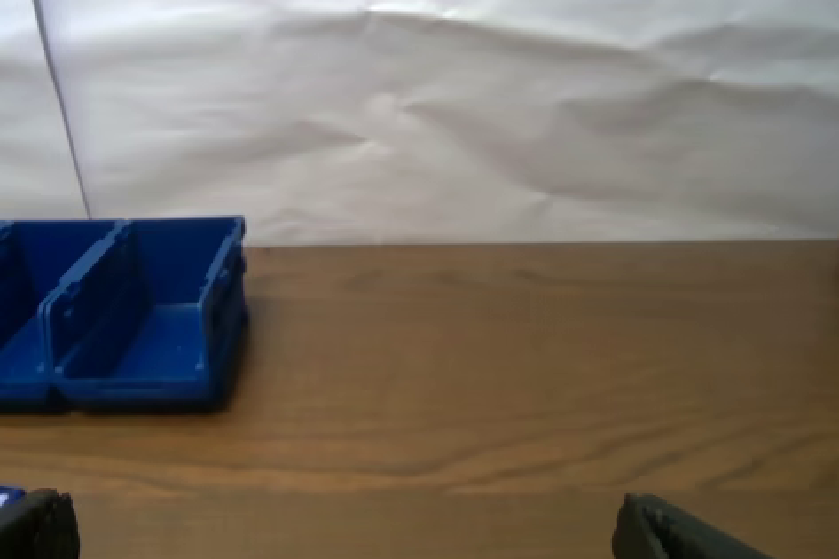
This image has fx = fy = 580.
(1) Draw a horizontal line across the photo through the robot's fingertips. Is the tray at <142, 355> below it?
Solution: No.
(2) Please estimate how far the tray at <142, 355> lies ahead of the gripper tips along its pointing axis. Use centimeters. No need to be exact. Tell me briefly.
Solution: 30 cm ahead.
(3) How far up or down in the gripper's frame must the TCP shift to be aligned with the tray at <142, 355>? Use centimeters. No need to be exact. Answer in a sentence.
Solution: Go 16 cm down.
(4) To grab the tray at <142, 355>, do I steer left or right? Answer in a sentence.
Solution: I'd say left.
